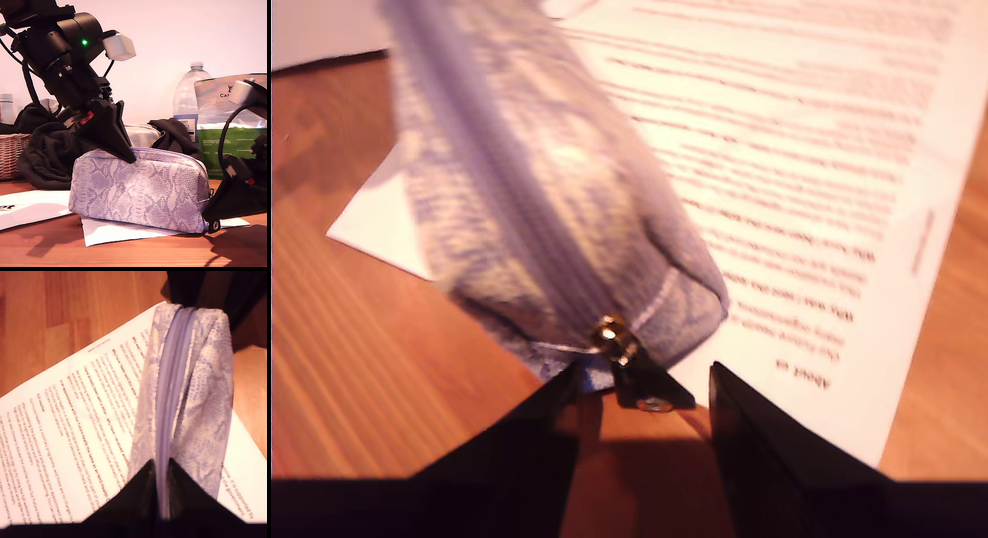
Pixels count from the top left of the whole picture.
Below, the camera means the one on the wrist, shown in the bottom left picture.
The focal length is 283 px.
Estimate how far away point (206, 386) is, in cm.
14.0
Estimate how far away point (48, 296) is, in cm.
28.6
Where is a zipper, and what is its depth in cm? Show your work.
Position in the image: (170, 403)
Edge pixels: (157, 499), (181, 307)
Size in the image = √((181 − 157)² + (499 − 307)²) = 193 px
Physical size ≈ 9.7 cm
Distance = focal length × physical size / size in the image = 283 × 9.7 / 193 = 14.2 cm
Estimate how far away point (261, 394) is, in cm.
20.7
